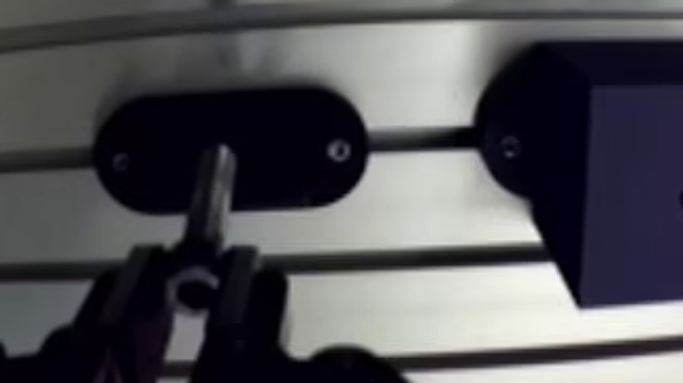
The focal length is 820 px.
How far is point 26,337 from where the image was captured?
0.342m

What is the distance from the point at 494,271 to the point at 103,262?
0.537ft

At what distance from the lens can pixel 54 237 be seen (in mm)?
325

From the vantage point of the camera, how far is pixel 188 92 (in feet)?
0.993

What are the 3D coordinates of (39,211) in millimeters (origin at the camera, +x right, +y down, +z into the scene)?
(-125, 8, 321)

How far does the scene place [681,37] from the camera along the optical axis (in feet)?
0.960

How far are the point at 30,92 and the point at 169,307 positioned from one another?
0.554ft

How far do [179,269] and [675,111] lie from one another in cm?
15.3

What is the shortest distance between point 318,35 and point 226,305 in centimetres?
16.7

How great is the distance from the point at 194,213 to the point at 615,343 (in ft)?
0.765

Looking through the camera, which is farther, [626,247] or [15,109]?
[15,109]

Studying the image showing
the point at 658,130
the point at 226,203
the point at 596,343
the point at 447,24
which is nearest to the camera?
the point at 226,203

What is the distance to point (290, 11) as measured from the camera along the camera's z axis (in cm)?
29.8

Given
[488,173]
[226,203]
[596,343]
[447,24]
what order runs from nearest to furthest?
[226,203] < [447,24] < [488,173] < [596,343]

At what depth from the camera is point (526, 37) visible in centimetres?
29.5

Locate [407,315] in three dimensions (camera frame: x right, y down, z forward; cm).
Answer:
(2.7, 5.2, 33.6)

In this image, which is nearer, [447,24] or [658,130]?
[658,130]

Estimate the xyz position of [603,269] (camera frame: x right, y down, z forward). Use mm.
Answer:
(83, 25, 249)

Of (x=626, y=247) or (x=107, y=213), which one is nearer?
(x=626, y=247)

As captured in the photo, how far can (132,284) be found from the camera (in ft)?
0.514

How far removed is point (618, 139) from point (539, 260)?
0.342 feet

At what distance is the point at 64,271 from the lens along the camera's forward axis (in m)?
0.336

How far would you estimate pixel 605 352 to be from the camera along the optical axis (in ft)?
1.137
